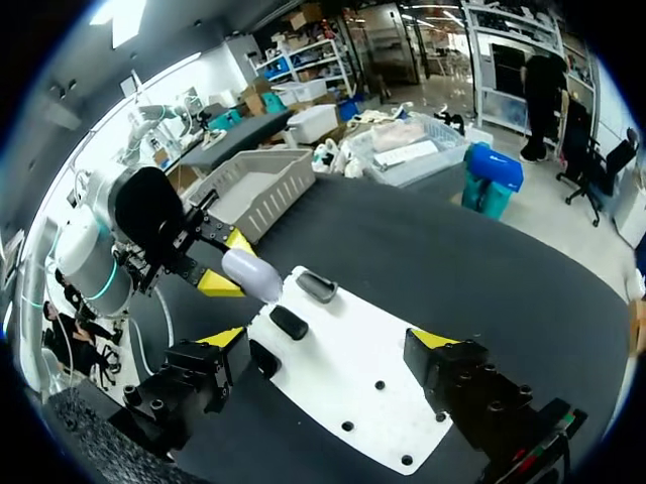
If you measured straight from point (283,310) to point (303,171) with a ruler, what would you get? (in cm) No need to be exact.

About 31 centimetres.

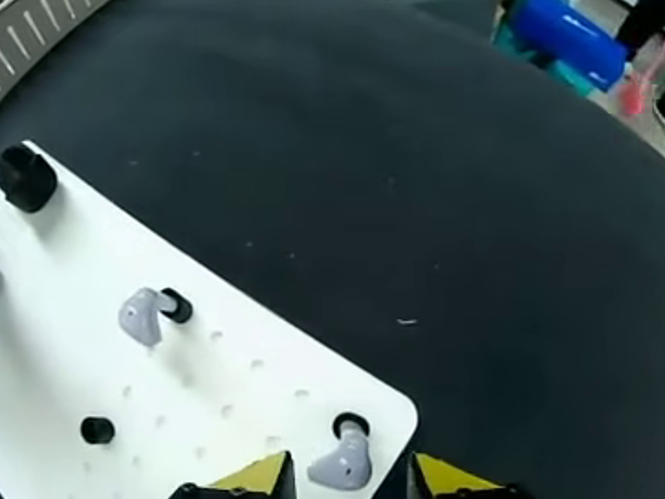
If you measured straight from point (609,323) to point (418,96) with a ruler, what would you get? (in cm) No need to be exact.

About 15 centimetres.

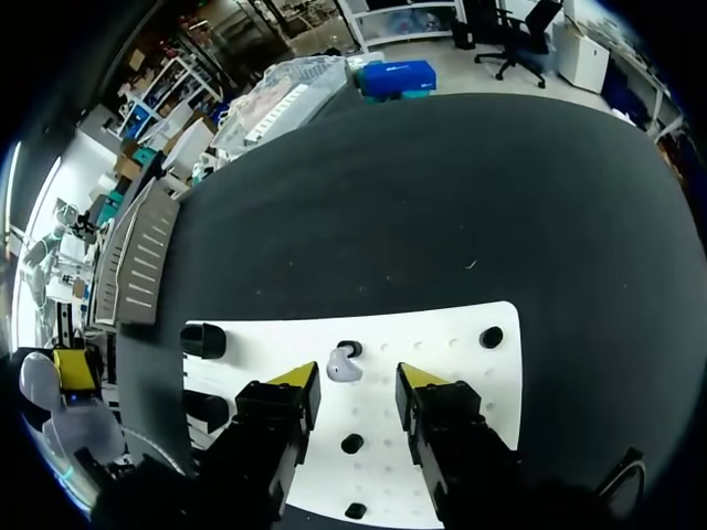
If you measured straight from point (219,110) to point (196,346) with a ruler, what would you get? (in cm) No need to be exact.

About 335 centimetres.

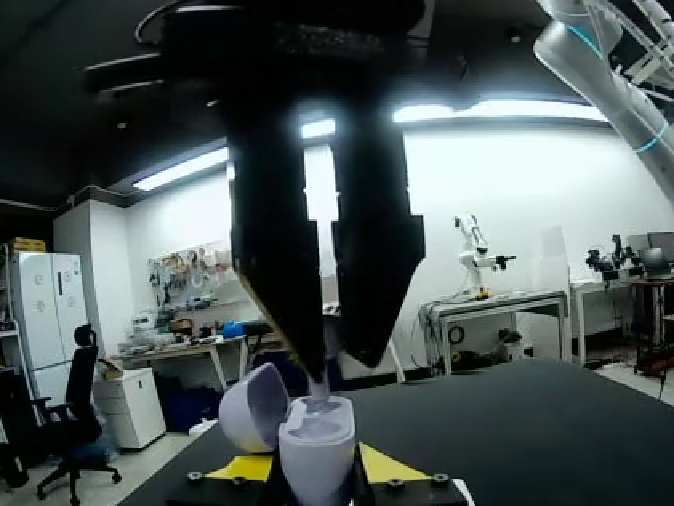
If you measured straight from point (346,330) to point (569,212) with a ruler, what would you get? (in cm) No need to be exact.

About 366 centimetres.

